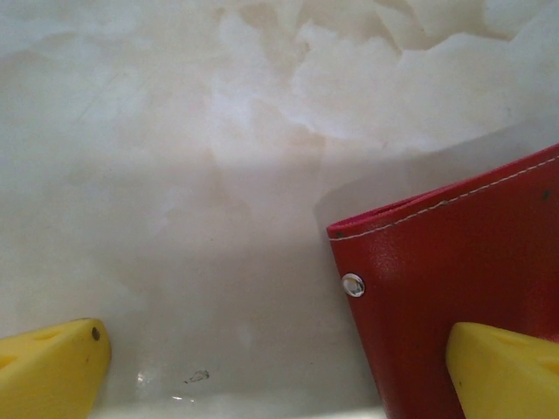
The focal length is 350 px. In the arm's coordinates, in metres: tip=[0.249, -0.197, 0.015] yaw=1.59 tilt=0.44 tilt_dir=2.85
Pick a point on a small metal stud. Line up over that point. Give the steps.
Small metal stud: at (354, 285)
Where the gripper would land: (273, 330)
Error right in the picture ≈ 0.020 m
Error up in the picture ≈ 0.016 m
Picture right, in the arm's axes = (cos(yaw), sin(yaw)) = (cos(1.59), sin(1.59)) = (-0.019, 1.000)
Picture up, in the arm's axes = (-sin(yaw), cos(yaw)) = (-1.000, -0.019)
Move = error right × picture right + error up × picture up = 0.020 × (-0.019, 1.000) + 0.016 × (-1.000, -0.019) = (-0.016, 0.020) m
Goal = tip + move = (0.249, -0.197) + (-0.016, 0.020) = (0.233, -0.177) m
Length of the move = √((-0.016)² + 0.020²) = 0.026 m
Lined up before the move (within 0.02 m)? 0.026 ≥ 0.02, so no
